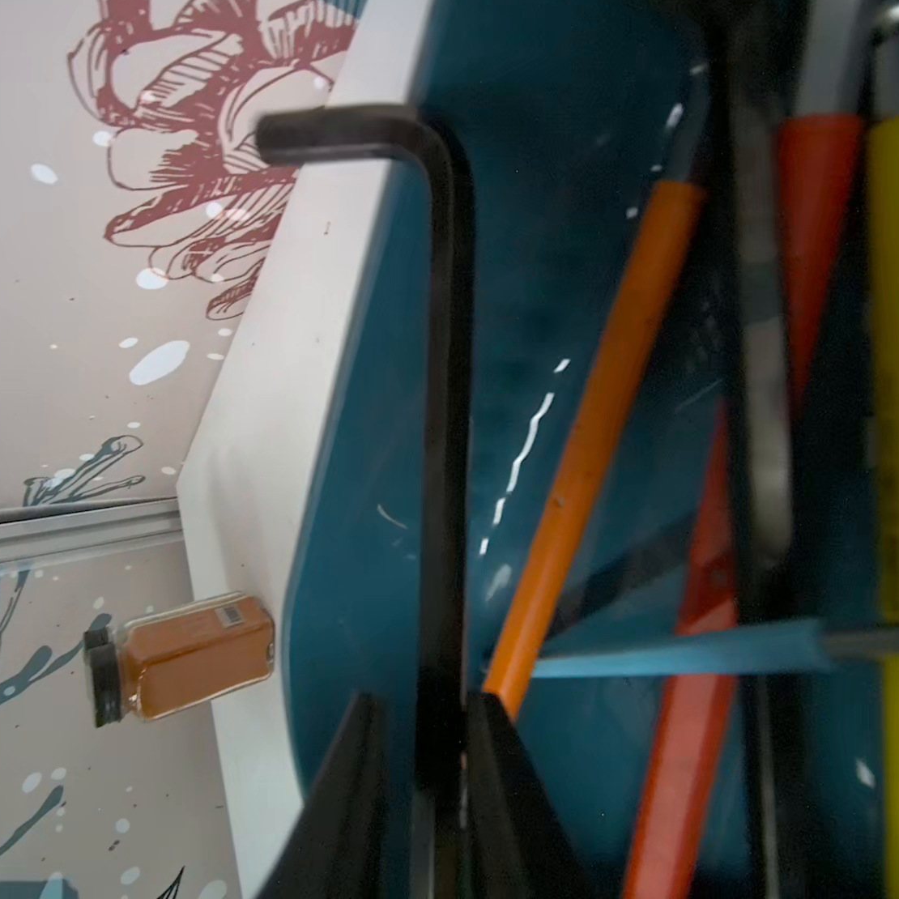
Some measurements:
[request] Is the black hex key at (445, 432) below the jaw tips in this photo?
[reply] no
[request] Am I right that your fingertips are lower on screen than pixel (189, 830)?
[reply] no
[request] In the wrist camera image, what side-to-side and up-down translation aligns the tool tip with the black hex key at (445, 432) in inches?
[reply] right by 0.2 in / up by 1.7 in
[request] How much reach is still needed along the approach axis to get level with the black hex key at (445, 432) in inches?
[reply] about 0.7 in
